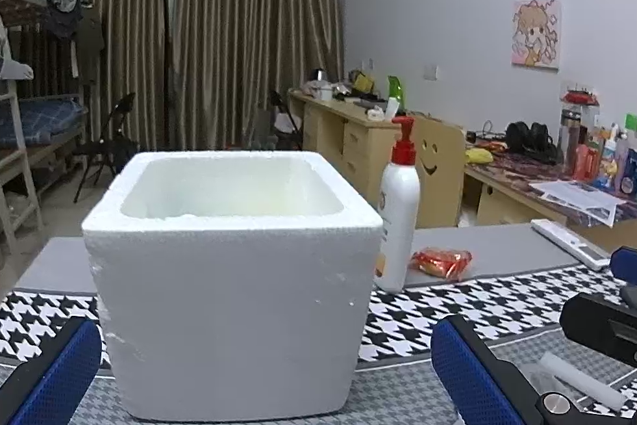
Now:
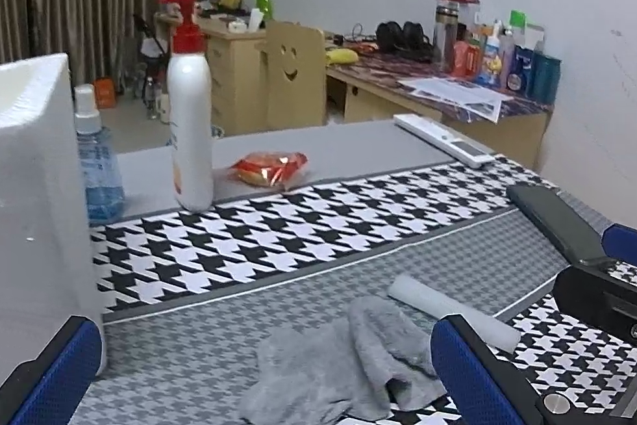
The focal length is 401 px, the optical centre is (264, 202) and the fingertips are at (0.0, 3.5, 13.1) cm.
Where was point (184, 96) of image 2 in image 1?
[402, 202]
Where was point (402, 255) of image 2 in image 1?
[545, 338]
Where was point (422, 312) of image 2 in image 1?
[560, 379]
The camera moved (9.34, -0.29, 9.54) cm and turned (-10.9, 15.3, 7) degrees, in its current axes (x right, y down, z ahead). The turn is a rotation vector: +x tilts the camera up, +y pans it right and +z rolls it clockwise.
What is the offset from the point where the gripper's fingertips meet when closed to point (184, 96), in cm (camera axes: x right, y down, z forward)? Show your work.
Same point in image 1: (402, 202)
Lens distortion: too large to triangulate
Estimated depth ≈ 31.9 cm
Right of the camera ≈ -6.6 cm
Down from the camera ≈ -8.7 cm
Offset = (right, down, depth) − fingertips = (-6.6, -8.7, 31.9) − (0.0, 3.5, 13.1) = (-6.6, -12.2, 18.8) cm
Between the fingers? no
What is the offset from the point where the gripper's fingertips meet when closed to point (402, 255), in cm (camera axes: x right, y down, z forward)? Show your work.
Same point in image 1: (545, 338)
Lens distortion: too large to triangulate
Estimated depth ≈ 32.4 cm
Right of the camera ≈ 11.7 cm
Down from the camera ≈ 4.5 cm
Offset = (right, down, depth) − fingertips = (11.7, 4.5, 32.4) − (0.0, 3.5, 13.1) = (11.7, 1.0, 19.3) cm
Between the fingers? no
